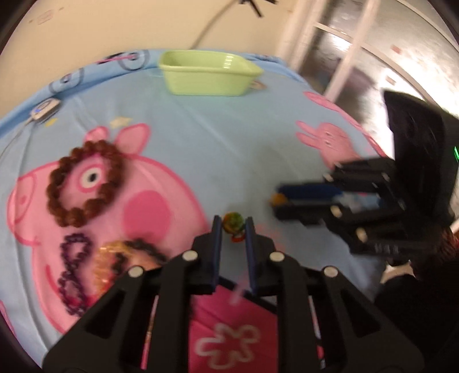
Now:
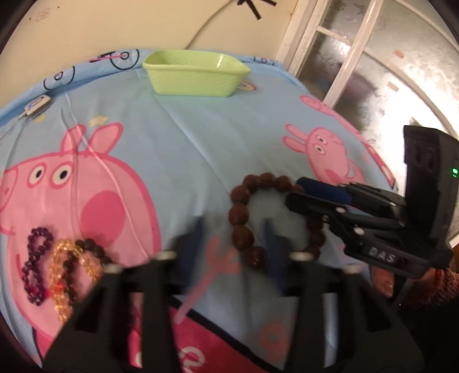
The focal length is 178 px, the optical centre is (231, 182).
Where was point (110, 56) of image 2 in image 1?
[118, 58]
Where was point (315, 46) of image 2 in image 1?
[314, 42]
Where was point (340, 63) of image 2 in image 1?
[339, 58]
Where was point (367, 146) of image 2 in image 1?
[368, 137]
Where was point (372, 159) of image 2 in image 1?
[373, 150]
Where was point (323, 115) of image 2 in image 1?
[328, 110]
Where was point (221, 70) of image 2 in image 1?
[234, 71]
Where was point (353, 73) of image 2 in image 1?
[353, 68]
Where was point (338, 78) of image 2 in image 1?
[337, 73]
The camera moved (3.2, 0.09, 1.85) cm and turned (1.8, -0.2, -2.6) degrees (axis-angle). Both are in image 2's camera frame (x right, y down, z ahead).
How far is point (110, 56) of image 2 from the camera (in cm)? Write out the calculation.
In image 1: (118, 58)
Lens distortion: too large to triangulate
Depth by eye ≈ 23.4 cm
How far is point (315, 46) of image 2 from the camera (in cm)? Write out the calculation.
In image 1: (314, 42)
Lens distortion: too large to triangulate
Depth by eye ≈ 46.7 cm
